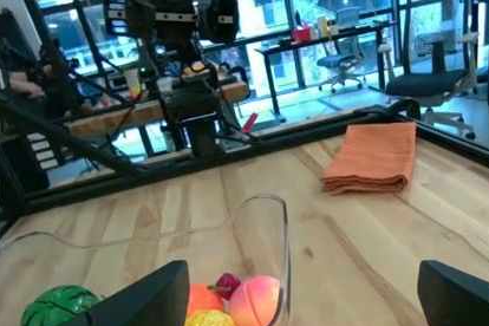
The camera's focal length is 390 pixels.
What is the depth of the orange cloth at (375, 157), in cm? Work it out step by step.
True size ≈ 12.2 cm
Edge pixels: (334, 160), (415, 156)
Size in pixels = √((415 - 334)² + (160 - 156)²) = 81 px
Depth = focal length × true size / size in pixels = 390 × 12.2 / 81 = 58.7 cm
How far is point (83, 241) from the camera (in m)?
0.556
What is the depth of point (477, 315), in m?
0.083
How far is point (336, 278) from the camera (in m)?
0.372
